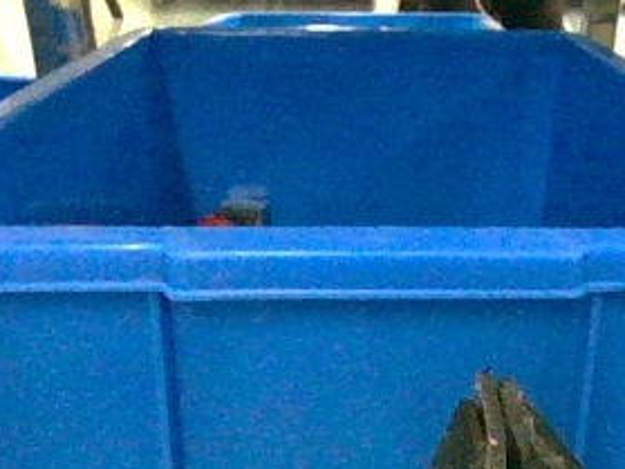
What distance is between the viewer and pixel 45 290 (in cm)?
27.8

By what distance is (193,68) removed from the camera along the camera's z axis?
72.7 cm

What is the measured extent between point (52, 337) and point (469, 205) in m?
0.505

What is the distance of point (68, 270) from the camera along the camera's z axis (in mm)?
270

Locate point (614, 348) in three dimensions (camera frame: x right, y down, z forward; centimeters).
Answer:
(9.7, 3.7, 28.1)

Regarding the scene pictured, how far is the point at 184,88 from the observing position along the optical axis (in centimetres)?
73.2

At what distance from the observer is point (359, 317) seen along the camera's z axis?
10.94 inches

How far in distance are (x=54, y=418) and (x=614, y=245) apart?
18.3 centimetres

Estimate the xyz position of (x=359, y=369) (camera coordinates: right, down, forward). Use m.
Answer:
(0.015, 0.043, 0.286)

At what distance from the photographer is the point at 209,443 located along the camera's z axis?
11.83 inches

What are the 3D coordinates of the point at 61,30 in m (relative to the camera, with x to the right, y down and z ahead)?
(-0.296, -0.244, 1.118)

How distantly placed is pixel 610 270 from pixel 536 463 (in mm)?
195

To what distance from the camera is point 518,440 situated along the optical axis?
3.32 inches

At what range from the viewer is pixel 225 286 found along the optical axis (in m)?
0.264

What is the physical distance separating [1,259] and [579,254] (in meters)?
0.167

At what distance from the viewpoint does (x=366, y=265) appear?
261 mm
